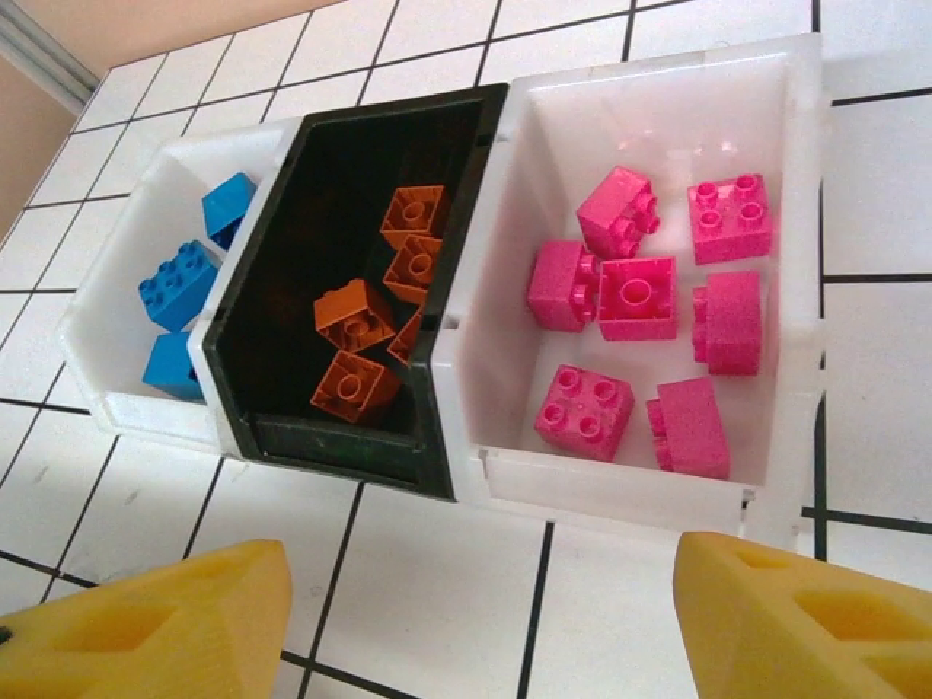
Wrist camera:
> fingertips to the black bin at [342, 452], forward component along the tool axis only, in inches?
5.6 in
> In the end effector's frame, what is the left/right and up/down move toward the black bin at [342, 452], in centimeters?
5.7 cm left, then 8.1 cm down
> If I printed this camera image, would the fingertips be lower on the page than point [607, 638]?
no
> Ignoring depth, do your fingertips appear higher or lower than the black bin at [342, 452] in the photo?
lower
